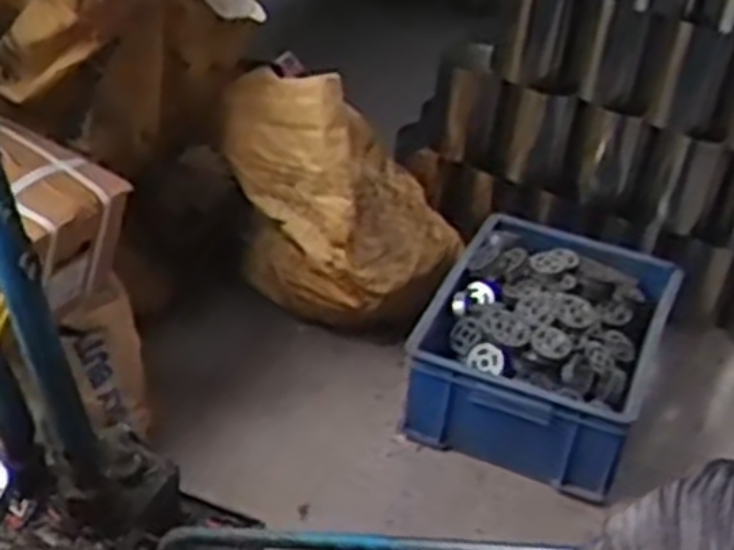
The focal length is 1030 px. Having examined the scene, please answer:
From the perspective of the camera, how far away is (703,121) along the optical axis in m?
1.706

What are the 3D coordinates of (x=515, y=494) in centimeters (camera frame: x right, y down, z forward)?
(19.5, 28.9, 135.0)

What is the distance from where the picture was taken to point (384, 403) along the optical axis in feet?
4.828

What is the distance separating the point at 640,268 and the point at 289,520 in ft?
2.330

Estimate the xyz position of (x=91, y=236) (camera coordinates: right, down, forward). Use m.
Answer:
(-0.320, -0.045, 1.197)

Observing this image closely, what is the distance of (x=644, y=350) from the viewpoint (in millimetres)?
1363

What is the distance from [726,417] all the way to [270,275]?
756 mm

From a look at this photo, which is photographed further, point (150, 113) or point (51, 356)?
point (150, 113)

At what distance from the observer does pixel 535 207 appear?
1752mm

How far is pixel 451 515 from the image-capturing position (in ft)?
4.331

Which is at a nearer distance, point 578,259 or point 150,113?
point 150,113

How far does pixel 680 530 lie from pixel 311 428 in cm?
99.6

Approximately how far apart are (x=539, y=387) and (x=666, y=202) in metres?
0.537

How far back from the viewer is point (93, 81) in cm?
128.9

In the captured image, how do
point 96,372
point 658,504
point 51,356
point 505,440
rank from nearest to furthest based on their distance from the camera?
1. point 658,504
2. point 51,356
3. point 96,372
4. point 505,440

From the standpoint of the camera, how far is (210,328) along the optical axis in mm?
1500

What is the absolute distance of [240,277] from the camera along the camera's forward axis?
1.614m

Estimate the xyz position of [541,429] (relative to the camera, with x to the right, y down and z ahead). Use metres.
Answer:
(0.224, 0.199, 1.322)

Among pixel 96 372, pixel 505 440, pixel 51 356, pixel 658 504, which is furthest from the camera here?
pixel 505 440

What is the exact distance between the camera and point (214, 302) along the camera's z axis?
5.119ft

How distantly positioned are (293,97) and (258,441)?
456 millimetres

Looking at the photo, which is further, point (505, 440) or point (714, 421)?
point (714, 421)

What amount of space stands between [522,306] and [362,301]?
8.81 inches
